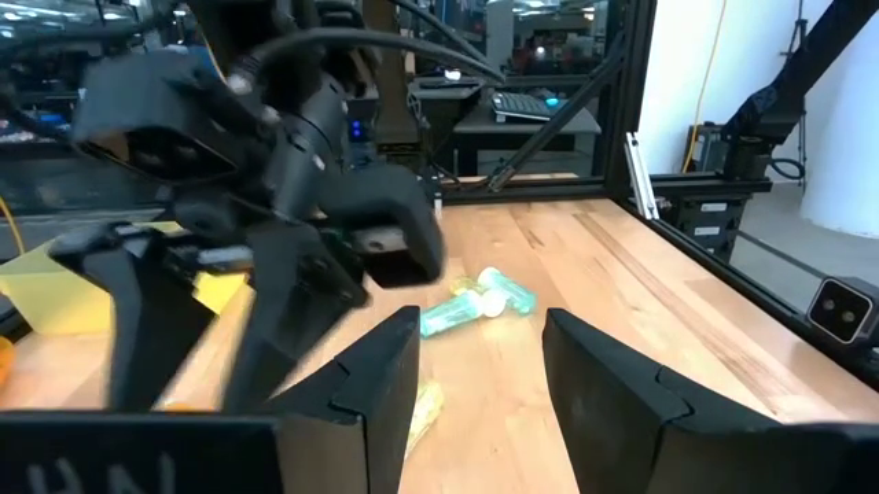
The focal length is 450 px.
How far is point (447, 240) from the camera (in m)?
0.659
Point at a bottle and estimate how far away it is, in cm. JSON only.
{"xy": [492, 280], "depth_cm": 48.3}
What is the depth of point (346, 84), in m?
0.267
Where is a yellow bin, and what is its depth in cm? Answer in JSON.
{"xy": [65, 308], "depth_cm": 42.7}
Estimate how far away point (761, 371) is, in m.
0.377
